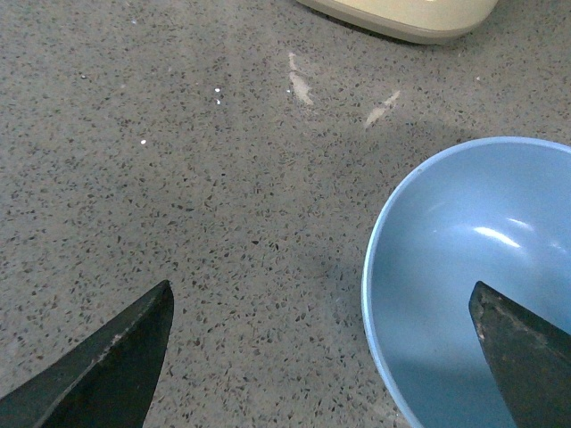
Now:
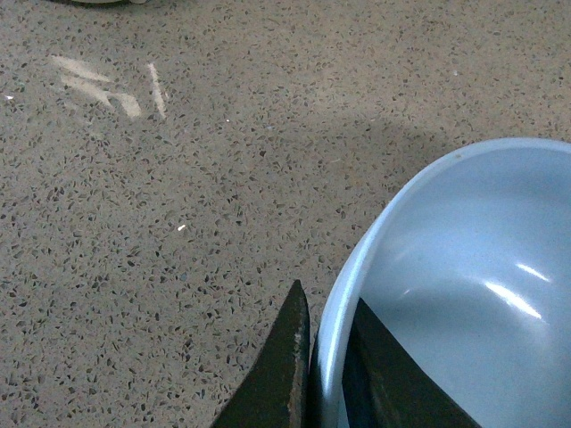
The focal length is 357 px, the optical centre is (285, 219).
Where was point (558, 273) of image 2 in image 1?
out of view
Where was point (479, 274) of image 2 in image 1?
out of view
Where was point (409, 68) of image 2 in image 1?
out of view
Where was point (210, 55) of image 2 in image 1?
[499, 95]
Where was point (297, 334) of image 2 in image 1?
on the gripper
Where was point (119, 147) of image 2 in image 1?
hidden
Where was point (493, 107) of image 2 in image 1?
out of view
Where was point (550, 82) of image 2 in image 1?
out of view
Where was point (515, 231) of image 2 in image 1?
out of view
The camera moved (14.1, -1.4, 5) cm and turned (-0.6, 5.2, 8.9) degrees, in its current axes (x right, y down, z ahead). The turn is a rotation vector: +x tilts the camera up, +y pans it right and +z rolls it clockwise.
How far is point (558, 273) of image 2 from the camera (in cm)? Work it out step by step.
Same point in image 1: out of view, so can't triangulate
Estimated depth: about 12.6 cm
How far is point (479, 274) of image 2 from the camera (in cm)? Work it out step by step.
Same point in image 1: out of view, so can't triangulate
Estimated depth: about 13.0 cm
